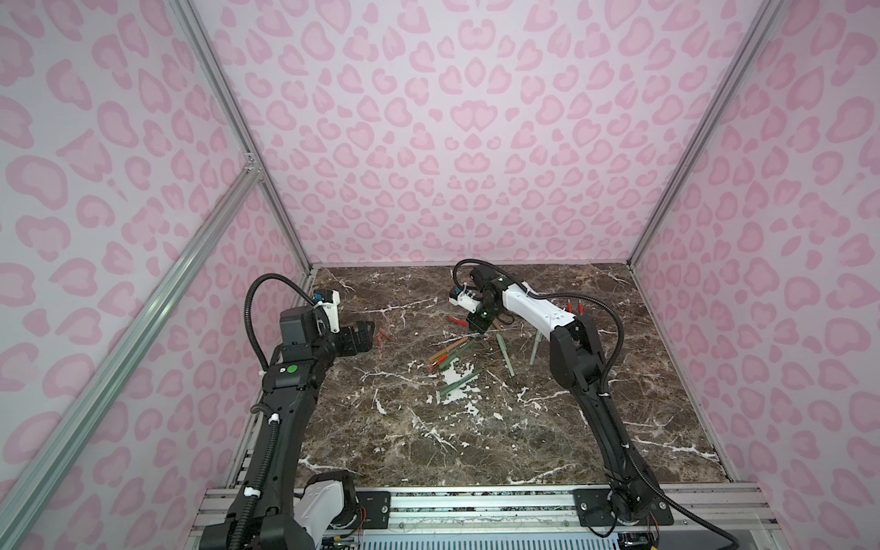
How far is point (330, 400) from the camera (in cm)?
91.6
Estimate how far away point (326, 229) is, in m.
1.154
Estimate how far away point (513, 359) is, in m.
0.990
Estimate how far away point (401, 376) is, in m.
0.958
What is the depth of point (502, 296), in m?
0.798
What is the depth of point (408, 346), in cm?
102.0
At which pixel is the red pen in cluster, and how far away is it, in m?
(434, 365), 0.972 m
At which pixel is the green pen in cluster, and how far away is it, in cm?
(456, 353), 99.5 cm
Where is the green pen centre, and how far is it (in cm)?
(500, 339), 102.5 cm
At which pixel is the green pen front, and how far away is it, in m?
(478, 371), 0.960 m
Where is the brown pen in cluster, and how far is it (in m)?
(466, 339), 1.023 m
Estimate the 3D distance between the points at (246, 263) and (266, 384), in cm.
54.8
